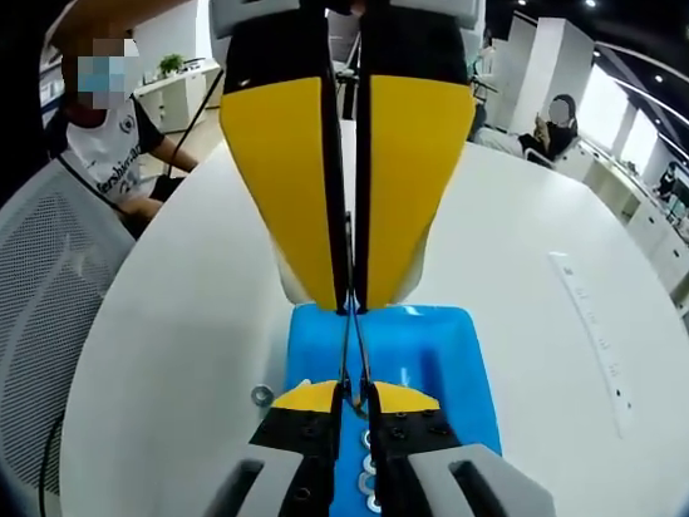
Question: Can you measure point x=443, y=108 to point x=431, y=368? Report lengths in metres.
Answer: about 0.193 metres

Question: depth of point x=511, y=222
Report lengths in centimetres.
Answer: about 36.2 centimetres

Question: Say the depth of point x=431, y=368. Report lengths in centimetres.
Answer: about 18.9 centimetres

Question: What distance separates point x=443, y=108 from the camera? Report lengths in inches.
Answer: about 1.7 inches

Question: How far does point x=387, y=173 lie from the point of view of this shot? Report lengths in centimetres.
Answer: about 4.7 centimetres

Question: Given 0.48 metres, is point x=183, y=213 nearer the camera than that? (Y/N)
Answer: Y

